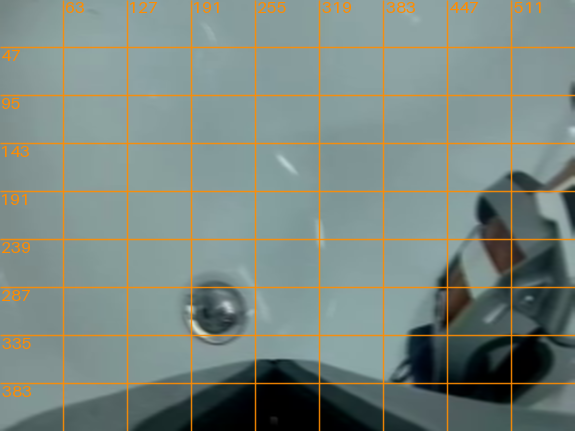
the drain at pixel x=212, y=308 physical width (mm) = 74
